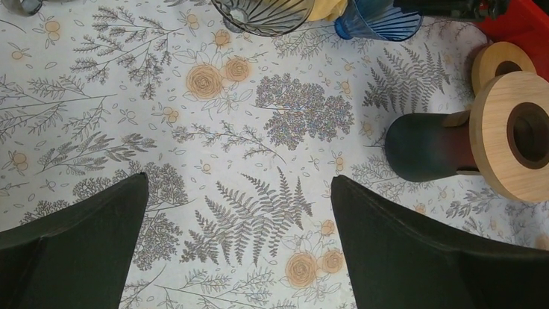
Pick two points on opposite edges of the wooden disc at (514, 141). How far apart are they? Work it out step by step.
Real span ≈ 11.4 cm
Edge pixels: (514, 72), (514, 198)
Span in the image = 198 - 72 = 126 px
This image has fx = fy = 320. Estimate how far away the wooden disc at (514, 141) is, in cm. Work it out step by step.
Depth = focal length * real span / span in the image = 320 * 11.4 / 126 = 29.0 cm
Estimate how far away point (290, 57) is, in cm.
38.5
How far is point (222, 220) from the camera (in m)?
0.343
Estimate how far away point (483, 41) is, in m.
0.486
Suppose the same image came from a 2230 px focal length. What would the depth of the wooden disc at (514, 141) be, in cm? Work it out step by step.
Depth = focal length * real span / span in the image = 2230 * 11.4 / 126 = 201.8 cm
